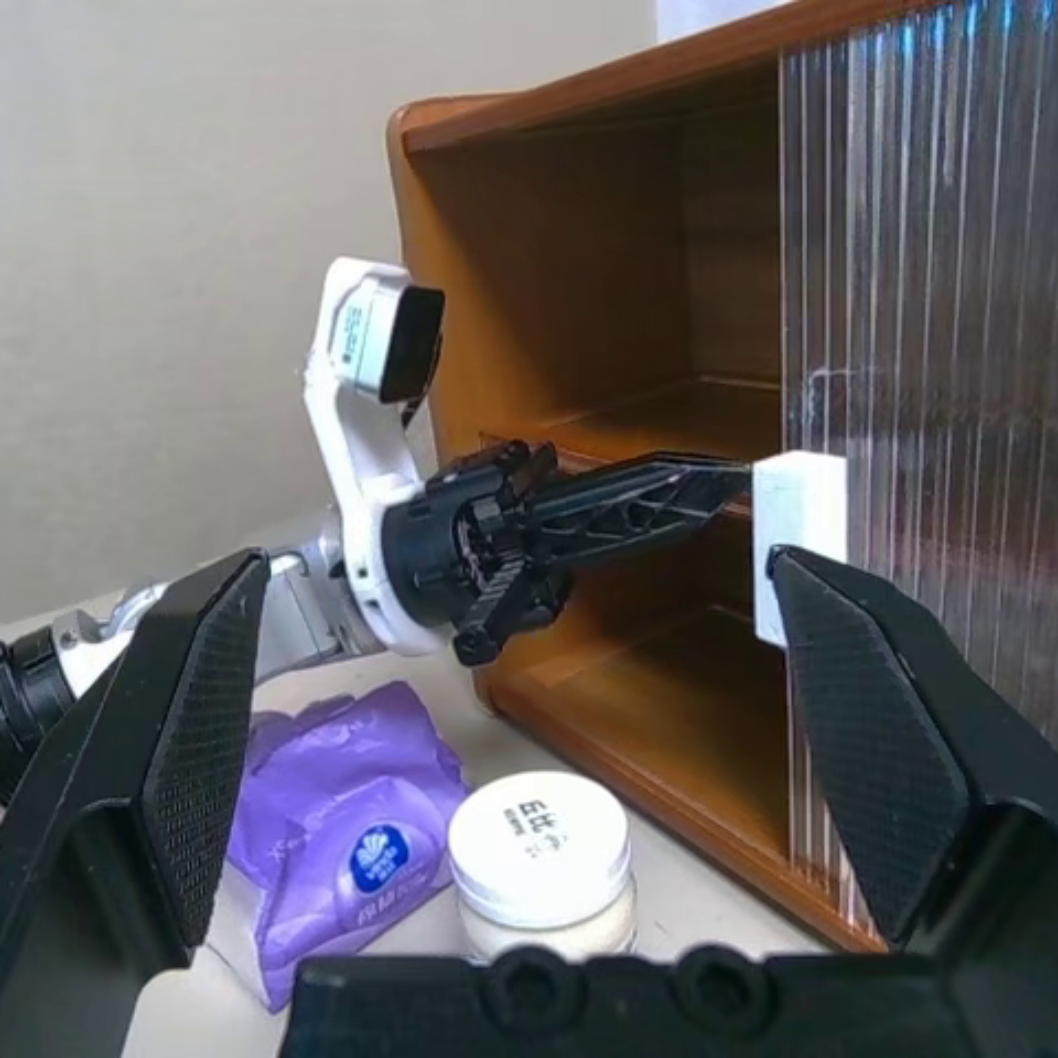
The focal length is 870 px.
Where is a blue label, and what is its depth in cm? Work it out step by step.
Position in the image: (380, 854)
Edge pixels: (353, 878), (400, 835)
Apparent span = sqrt((400 - 353)**2 + (878 - 835)**2) = 64 px
True span ~ 2.2 cm
Distance from the camera = focal length * true span / apparent span = 870 * 2.2 / 64 = 29.9 cm
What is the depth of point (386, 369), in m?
0.274
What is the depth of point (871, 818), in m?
0.082
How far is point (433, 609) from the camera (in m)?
0.285
